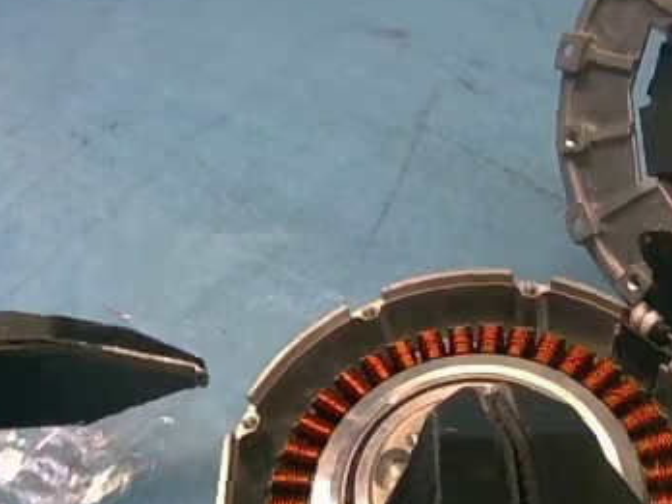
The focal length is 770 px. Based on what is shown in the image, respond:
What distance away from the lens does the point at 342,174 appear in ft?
0.789

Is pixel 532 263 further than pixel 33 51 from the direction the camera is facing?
No

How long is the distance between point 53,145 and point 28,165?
0.011 metres

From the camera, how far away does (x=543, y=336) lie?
0.502 feet

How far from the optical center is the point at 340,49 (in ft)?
0.950

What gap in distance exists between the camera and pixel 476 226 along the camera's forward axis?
21.3 centimetres

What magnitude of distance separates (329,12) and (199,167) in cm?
9.4

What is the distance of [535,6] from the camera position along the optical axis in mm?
282

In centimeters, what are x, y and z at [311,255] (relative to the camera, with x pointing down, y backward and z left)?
(0.2, -21.9, 0.6)

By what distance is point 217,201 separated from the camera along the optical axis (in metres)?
0.244

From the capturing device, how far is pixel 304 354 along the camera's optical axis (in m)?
0.157

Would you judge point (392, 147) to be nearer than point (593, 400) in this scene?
No

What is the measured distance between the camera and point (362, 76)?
10.82 inches

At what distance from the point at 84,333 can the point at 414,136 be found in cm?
12.9

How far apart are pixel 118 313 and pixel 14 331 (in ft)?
0.213

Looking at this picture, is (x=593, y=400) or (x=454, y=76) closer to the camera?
(x=593, y=400)

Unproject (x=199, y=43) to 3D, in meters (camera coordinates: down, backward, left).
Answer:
(-0.081, -0.315, 0.053)

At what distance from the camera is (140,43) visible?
0.325m

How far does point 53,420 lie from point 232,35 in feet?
0.634

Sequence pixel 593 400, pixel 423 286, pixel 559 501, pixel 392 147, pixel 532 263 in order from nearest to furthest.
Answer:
pixel 559 501, pixel 593 400, pixel 423 286, pixel 532 263, pixel 392 147

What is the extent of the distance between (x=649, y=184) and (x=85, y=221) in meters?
0.175

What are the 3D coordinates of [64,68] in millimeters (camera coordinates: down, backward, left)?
(-72, -321, 107)

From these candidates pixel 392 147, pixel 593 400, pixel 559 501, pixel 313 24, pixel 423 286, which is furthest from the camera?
pixel 313 24
